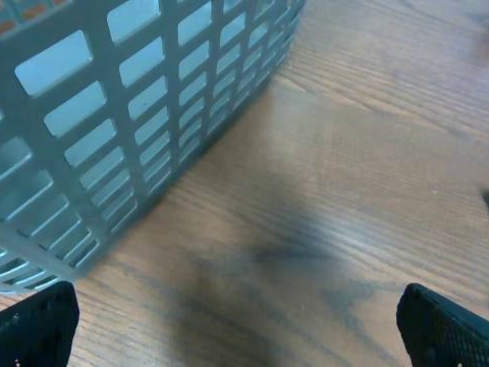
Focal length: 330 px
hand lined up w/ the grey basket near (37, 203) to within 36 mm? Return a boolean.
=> False
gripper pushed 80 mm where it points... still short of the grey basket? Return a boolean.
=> False
